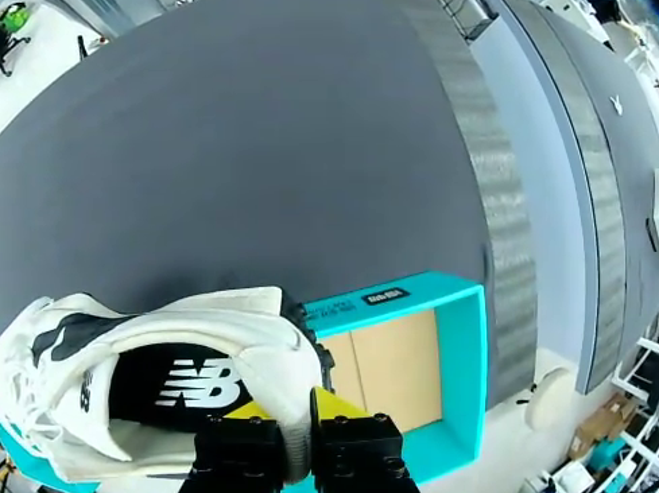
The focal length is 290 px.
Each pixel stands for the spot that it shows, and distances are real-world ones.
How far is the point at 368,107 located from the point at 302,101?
0.347 ft

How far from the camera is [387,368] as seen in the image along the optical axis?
427 millimetres

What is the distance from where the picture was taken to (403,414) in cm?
43.1

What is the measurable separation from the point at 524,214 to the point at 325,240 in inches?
15.74

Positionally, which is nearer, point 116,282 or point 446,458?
point 446,458

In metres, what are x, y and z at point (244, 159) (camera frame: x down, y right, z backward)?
(-0.134, -0.125, -0.404)

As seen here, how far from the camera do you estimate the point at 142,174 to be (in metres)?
0.385

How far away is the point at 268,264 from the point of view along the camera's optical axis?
41.1 centimetres

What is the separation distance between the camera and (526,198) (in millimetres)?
465

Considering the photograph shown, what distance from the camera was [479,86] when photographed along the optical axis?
0.450 m

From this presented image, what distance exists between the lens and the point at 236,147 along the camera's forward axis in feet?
1.320

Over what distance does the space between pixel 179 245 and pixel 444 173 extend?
1.441ft

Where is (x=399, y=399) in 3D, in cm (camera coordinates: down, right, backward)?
(25.8, 12.7, -43.0)

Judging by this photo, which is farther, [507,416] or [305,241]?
[507,416]

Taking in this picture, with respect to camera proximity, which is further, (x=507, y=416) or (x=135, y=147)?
(x=507, y=416)

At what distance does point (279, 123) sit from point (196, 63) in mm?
206

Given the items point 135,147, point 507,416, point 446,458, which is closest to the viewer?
point 446,458

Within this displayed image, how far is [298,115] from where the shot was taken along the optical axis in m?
0.412

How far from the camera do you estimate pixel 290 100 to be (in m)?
0.410

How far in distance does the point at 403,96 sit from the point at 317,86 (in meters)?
0.146

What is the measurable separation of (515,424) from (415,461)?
1732 millimetres

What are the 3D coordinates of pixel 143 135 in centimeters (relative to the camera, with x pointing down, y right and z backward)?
(-20.1, -30.6, -38.3)

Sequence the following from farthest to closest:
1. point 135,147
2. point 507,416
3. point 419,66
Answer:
1. point 507,416
2. point 419,66
3. point 135,147
